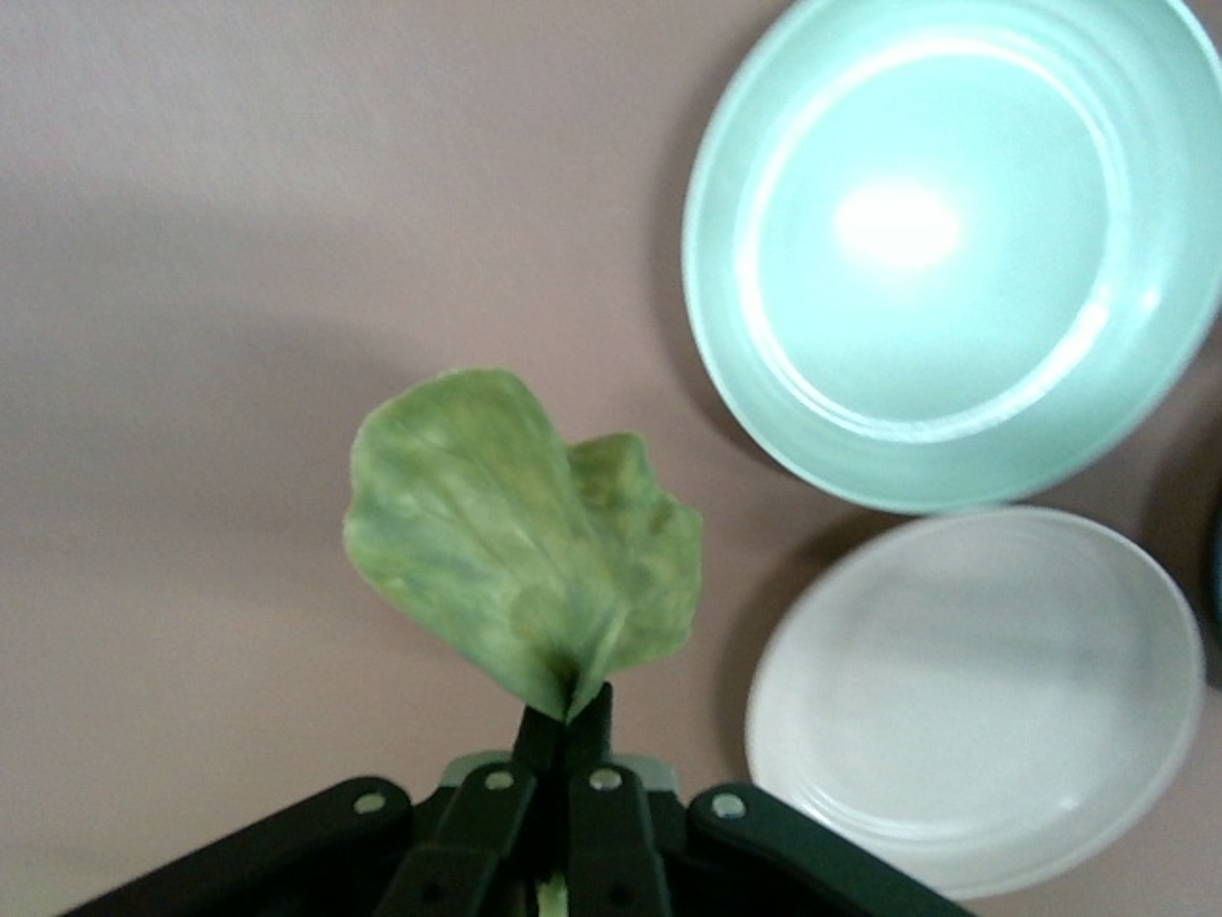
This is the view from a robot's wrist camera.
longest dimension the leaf My estimate is 0.079 m.
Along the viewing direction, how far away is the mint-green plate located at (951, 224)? Around 0.274 m.
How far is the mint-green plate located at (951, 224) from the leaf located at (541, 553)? My estimate is 0.220 m.
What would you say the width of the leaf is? Probably around 0.050 m.
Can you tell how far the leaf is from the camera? I'd say 0.141 m.
